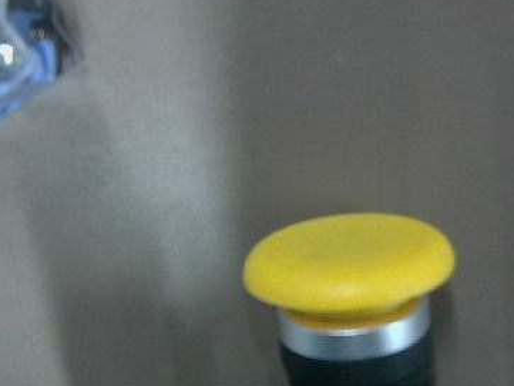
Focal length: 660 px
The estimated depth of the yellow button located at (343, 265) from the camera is 11.7 cm.
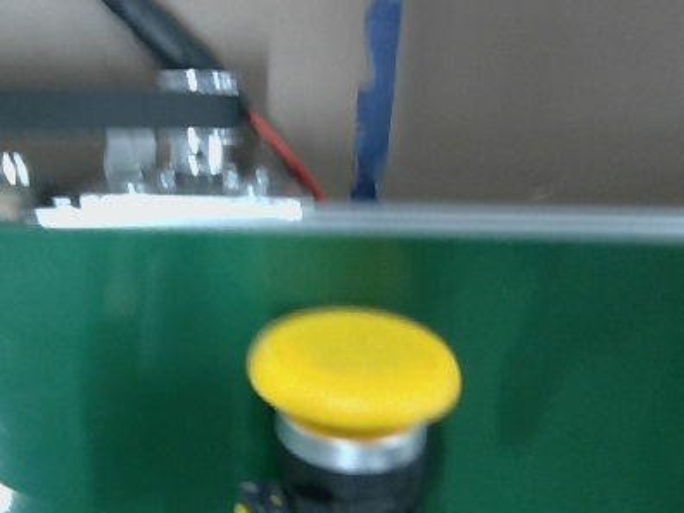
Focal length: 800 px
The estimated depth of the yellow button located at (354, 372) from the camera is 15.6 cm.
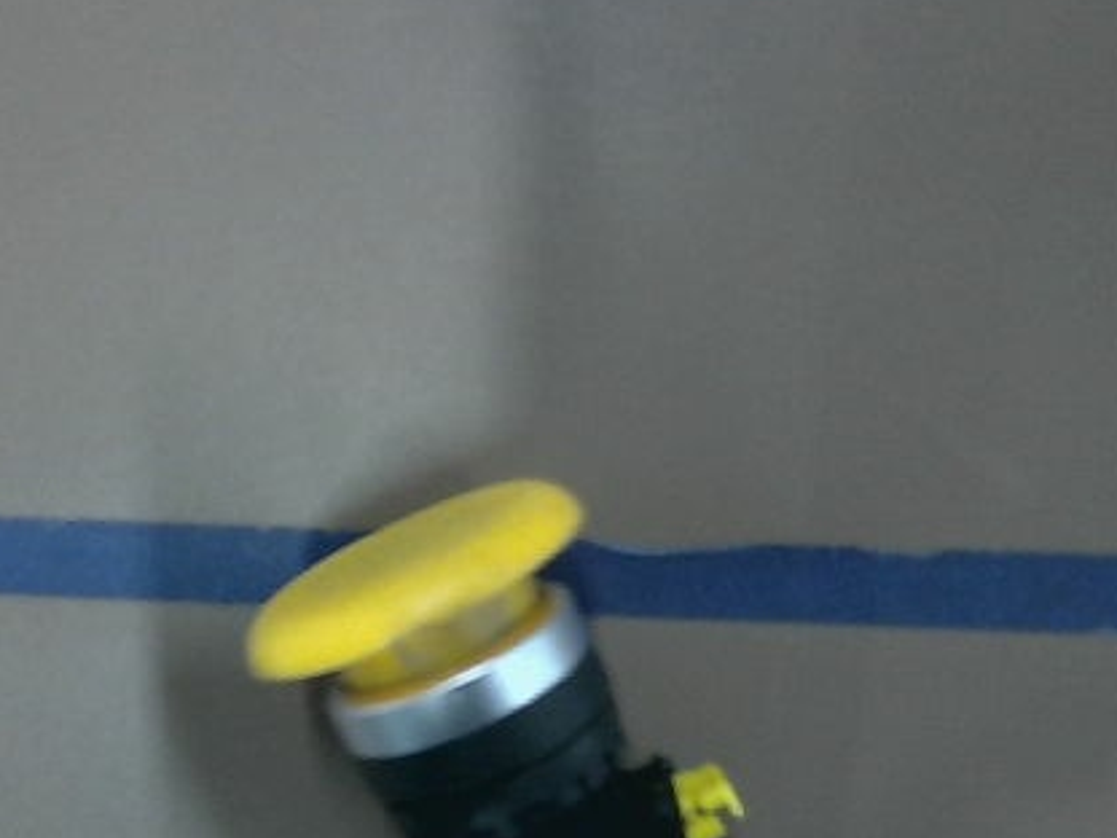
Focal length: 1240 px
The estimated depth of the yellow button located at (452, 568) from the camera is 12.3 cm.
